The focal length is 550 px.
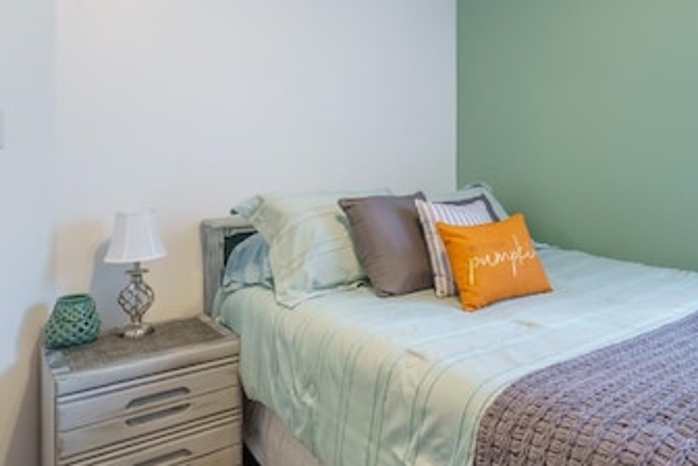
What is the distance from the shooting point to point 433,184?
332 cm

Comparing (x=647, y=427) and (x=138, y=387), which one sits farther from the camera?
(x=138, y=387)

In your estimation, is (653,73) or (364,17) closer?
(653,73)

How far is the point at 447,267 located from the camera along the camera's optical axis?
205cm

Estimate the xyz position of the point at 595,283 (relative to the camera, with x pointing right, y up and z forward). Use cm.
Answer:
(97, -20, 204)

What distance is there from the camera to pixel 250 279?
2365 millimetres

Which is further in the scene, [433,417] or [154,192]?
[154,192]

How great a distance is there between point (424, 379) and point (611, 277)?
3.83 ft

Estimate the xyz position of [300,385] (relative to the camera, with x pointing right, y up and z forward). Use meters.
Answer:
(-0.13, -0.47, 1.85)

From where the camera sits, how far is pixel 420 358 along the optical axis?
4.68 feet

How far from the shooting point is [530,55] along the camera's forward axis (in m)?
2.80

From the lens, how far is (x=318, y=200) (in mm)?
2391

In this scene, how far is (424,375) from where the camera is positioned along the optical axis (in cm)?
137

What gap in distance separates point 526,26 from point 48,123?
2.26 m

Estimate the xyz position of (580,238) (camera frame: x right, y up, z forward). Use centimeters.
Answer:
(121, -3, 268)

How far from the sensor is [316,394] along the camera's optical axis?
176 centimetres

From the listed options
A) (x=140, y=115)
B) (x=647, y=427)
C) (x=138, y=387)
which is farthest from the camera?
(x=140, y=115)

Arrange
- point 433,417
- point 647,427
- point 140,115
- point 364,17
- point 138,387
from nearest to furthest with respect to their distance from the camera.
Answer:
point 647,427, point 433,417, point 138,387, point 140,115, point 364,17

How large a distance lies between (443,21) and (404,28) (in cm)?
32

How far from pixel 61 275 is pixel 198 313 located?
546mm

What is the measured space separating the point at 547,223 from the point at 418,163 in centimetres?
85

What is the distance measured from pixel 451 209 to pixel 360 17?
131 centimetres

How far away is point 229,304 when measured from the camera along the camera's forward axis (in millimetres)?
2383
